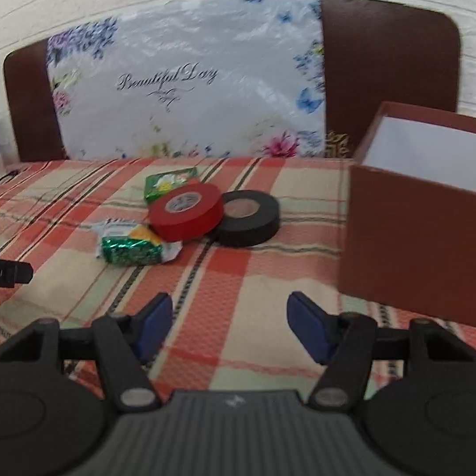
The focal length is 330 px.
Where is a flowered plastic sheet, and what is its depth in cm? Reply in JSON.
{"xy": [215, 76], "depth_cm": 43.7}
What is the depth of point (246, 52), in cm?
41.1
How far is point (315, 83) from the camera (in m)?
0.41
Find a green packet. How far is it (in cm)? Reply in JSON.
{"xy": [161, 183], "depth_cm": 36.5}
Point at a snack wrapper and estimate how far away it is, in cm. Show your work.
Location: (127, 243)
Opposite edges: (97, 242), (181, 242)
Size in the image = 181 - 97 = 84 px
True size ≈ 7.0 cm
Distance = focal length · true size / size in the image = 330 · 7.0 / 84 = 27.5 cm
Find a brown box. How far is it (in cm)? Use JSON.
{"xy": [462, 219], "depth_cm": 15.0}
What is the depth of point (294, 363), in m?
0.18
